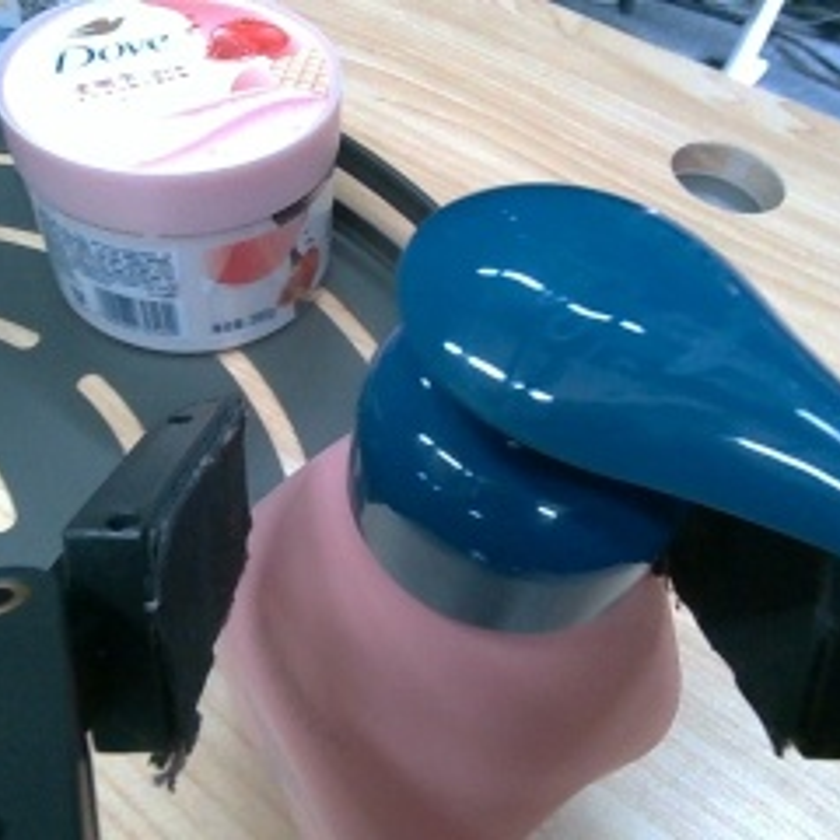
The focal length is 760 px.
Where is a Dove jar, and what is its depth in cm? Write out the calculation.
Location: (166, 96)
Edges: (22, 176), (330, 176)
Apparent size = 330 − 22 = 308 px
True size ≈ 8.3 cm
Depth = focal length × true size / apparent size = 760 × 8.3 / 308 = 20.5 cm
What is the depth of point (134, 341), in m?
0.239
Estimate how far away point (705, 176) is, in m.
0.351
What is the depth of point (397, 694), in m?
0.113
